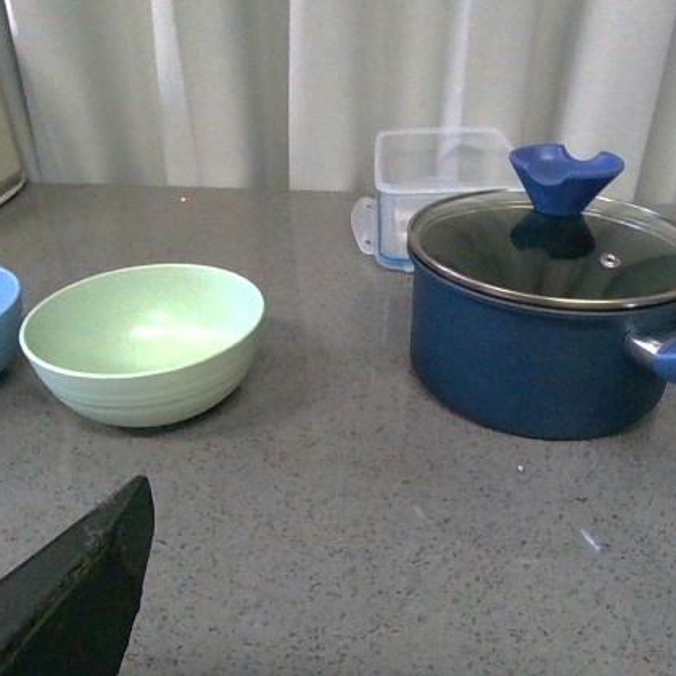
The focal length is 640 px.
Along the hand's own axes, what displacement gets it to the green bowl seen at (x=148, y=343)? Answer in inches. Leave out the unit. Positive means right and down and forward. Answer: (-5.6, +5.3, +11.3)
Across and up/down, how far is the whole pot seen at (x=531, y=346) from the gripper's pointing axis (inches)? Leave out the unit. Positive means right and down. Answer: (+3.2, +3.5)
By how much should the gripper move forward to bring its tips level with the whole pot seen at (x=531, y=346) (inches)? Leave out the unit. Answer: 8.0
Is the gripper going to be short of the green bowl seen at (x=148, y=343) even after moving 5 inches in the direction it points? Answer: Yes.
